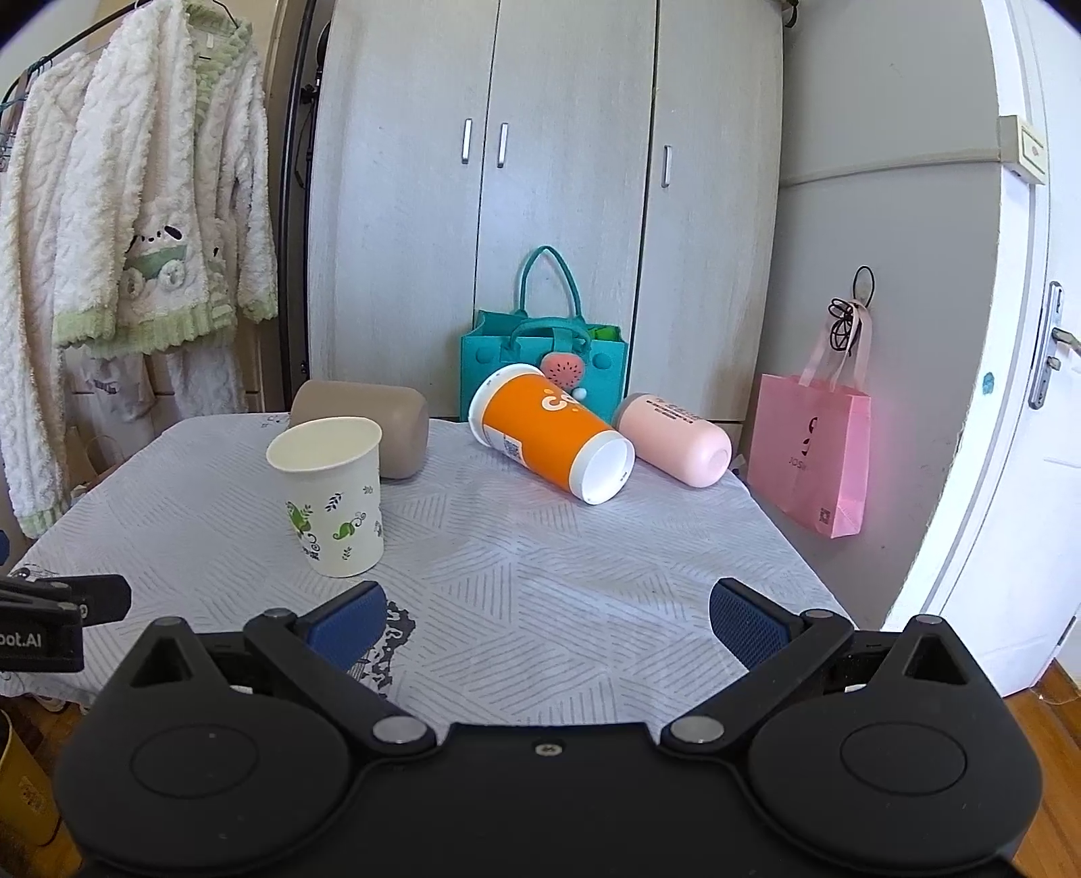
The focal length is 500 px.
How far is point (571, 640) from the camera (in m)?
0.255
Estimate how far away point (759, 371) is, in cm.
119.1
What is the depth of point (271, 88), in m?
0.775
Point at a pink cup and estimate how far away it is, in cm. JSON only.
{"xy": [676, 440], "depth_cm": 43.0}
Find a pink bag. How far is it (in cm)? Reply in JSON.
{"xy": [815, 458], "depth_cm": 84.7}
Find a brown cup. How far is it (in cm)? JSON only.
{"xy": [398, 425], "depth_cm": 37.0}
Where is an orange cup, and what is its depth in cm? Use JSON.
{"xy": [551, 432], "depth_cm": 39.2}
